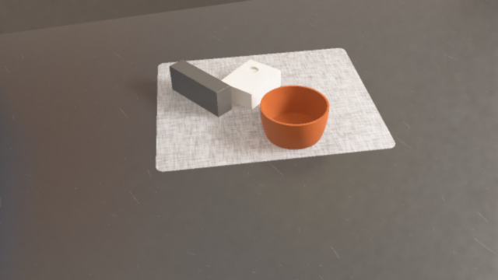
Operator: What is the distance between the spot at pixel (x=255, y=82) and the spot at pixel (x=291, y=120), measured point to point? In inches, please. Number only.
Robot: 4.6
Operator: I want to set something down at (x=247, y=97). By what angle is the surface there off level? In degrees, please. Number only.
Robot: 89
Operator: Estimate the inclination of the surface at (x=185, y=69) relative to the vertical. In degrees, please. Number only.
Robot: 89
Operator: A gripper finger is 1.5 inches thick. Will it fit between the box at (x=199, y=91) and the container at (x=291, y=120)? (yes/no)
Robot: Yes.
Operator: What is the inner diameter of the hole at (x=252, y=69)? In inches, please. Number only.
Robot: 1.1
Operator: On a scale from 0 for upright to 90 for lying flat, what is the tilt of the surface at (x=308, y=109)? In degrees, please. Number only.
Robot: 12
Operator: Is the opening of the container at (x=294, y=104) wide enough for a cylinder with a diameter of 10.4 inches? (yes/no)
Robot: No.
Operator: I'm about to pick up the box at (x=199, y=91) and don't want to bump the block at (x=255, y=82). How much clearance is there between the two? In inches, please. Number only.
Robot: 0.6
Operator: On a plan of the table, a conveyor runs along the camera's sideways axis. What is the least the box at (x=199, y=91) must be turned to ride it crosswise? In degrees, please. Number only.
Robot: 44
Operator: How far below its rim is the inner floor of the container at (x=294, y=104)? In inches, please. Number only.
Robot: 2.3
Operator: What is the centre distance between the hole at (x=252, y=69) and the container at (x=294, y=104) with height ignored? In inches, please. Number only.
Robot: 7.1
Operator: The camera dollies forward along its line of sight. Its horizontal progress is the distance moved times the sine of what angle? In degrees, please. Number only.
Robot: 50
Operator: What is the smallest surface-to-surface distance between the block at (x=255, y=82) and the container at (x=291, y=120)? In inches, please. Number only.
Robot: 1.8
